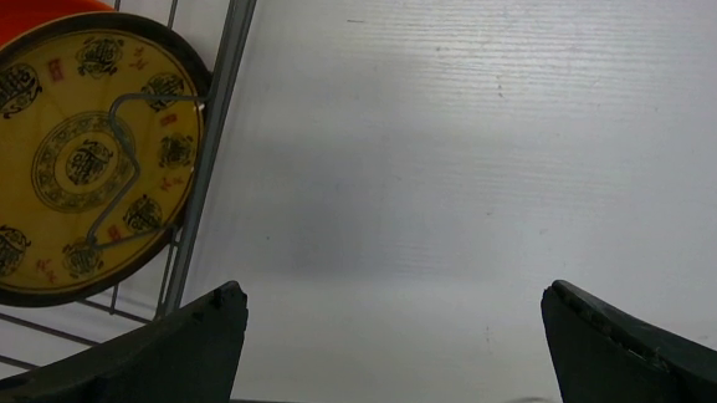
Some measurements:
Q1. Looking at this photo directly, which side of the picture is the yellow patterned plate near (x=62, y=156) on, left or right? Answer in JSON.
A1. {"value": "left"}

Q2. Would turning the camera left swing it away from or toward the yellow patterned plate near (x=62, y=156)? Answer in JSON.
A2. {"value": "toward"}

